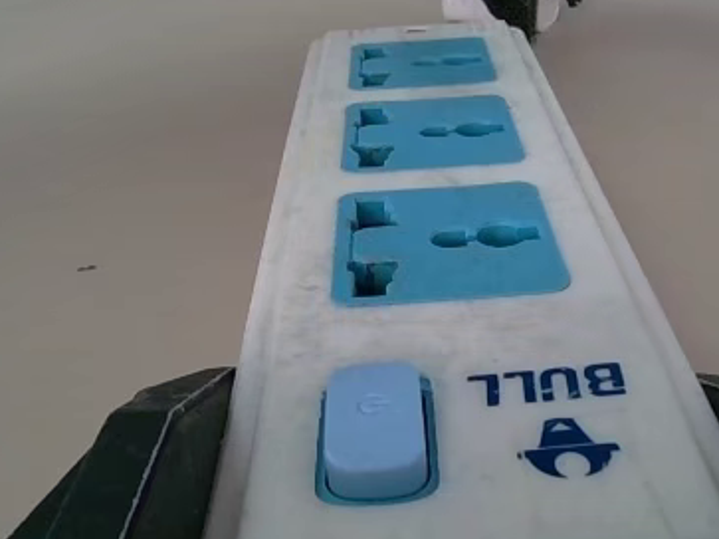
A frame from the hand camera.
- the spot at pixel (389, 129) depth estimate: 15.6 cm
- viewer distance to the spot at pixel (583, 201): 12.8 cm
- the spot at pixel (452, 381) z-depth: 8.8 cm
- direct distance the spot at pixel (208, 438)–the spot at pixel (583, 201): 7.5 cm
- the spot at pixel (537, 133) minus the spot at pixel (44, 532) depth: 9.0 cm
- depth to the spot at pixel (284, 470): 8.0 cm
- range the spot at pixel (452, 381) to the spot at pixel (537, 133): 7.9 cm
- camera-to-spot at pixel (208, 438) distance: 8.2 cm
